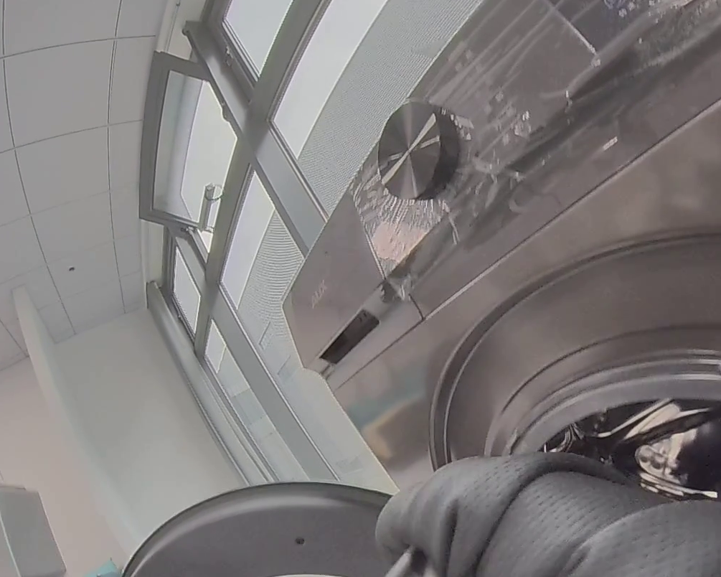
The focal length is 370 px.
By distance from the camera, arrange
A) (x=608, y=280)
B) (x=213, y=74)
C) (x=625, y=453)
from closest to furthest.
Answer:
(x=608, y=280), (x=625, y=453), (x=213, y=74)

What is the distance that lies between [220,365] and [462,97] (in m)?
3.640

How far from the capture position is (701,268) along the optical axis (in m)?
0.123

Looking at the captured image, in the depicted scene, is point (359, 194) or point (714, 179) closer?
point (714, 179)

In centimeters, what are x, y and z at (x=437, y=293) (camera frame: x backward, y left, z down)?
(-24.5, -5.1, 0.3)

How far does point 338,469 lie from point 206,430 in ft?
5.715

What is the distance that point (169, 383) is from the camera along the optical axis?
3616 millimetres

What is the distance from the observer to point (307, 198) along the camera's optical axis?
1587 millimetres

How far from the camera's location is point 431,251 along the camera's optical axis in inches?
9.16

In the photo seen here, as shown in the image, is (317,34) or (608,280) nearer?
(608,280)

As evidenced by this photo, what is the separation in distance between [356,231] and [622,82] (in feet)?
0.677

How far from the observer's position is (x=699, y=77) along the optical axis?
99 mm

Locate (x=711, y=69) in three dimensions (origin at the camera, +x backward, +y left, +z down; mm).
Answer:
(-94, -127, -94)

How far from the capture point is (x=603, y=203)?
147 mm

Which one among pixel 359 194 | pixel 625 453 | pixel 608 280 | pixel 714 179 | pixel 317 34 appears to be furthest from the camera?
pixel 317 34

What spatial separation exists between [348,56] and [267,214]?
3.021ft

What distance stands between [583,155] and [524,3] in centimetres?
8.3

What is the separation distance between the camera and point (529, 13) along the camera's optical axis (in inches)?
5.83

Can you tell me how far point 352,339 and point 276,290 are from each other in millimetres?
1925

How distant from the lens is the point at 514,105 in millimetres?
163

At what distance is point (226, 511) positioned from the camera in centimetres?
30.1

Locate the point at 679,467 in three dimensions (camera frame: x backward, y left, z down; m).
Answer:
(-0.383, -0.470, 0.266)
